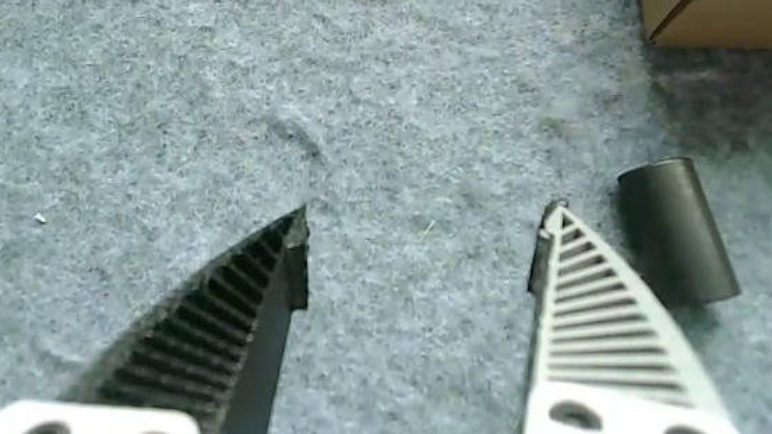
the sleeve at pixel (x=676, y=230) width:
0.021 m
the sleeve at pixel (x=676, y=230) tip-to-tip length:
0.034 m
